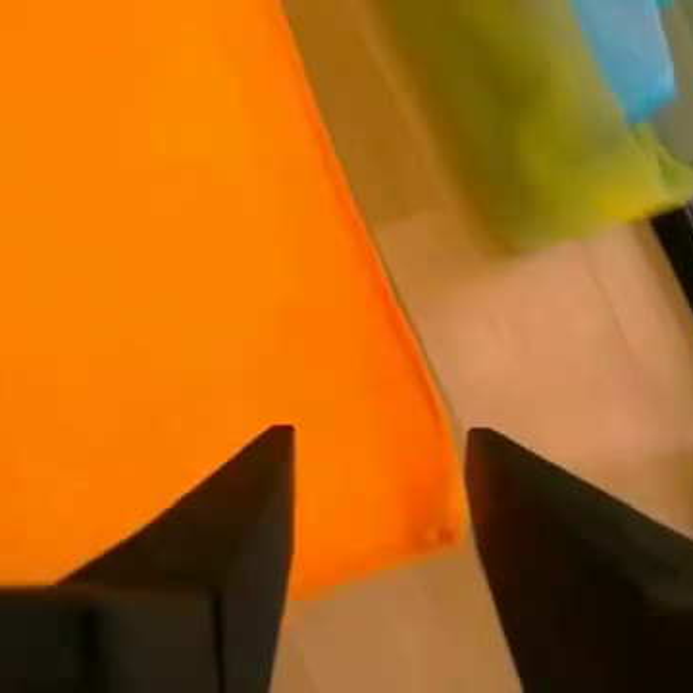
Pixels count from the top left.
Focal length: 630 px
If the robot picked up the orange towel at x=54, y=287, which horizontal direction would it need to carry it to reach the light blue towel at x=632, y=83? right
Judging by depth from the camera, is the light blue towel at x=632, y=83 farther or closer than the orange towel at x=54, y=287? farther
what vertical direction in the picture gets the gripper closer to the orange towel at x=54, y=287, down or up? up
down or up in the image to keep the gripper away from the light blue towel at x=632, y=83? down
